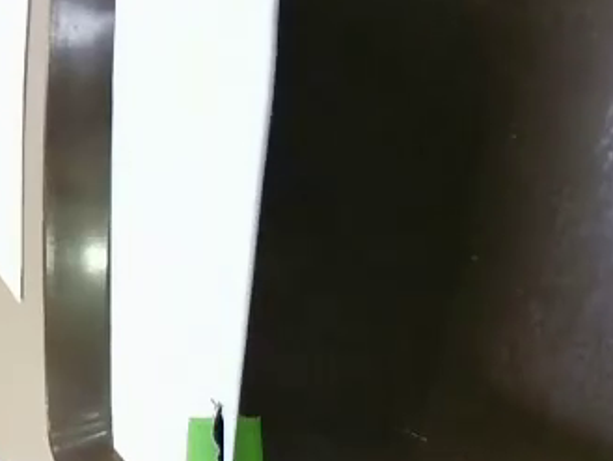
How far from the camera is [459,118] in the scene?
15.7 cm

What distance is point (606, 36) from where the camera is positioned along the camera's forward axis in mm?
128

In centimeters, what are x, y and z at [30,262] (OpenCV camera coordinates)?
(-16.8, 1.9, 38.9)

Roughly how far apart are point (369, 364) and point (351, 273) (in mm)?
26

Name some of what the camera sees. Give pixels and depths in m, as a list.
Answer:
- dark tray floor (517, 161): 0.148 m

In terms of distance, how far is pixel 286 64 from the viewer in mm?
195

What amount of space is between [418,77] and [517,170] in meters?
0.035

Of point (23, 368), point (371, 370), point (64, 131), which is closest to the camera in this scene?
point (371, 370)

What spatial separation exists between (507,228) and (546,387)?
3.8 centimetres

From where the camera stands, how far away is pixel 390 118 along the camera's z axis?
0.172 metres

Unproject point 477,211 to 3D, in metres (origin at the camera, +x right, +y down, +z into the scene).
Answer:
(0.041, -0.005, 0.157)

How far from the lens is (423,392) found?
0.576 feet

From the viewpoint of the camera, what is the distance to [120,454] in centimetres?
32.2

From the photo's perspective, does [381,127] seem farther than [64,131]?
No

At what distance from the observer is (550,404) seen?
14.8cm

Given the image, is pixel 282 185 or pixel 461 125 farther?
pixel 282 185

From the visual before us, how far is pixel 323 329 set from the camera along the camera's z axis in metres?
0.201

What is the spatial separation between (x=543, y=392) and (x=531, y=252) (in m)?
0.033
